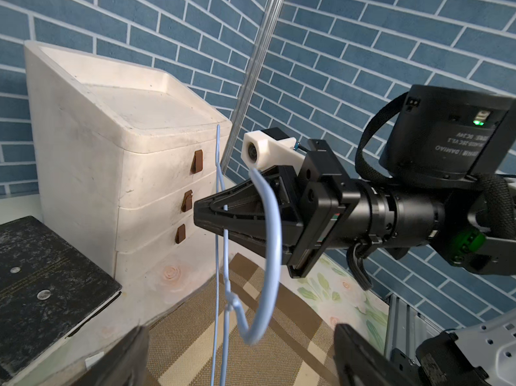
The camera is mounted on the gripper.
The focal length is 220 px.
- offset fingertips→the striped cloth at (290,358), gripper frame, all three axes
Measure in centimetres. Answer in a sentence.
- Relative to the jaws and in their own frame, the striped cloth is 8.1 cm right, 28.0 cm down and 14.9 cm forward.
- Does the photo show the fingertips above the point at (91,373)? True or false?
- True.
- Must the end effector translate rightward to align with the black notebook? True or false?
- false
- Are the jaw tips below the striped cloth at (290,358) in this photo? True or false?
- False.
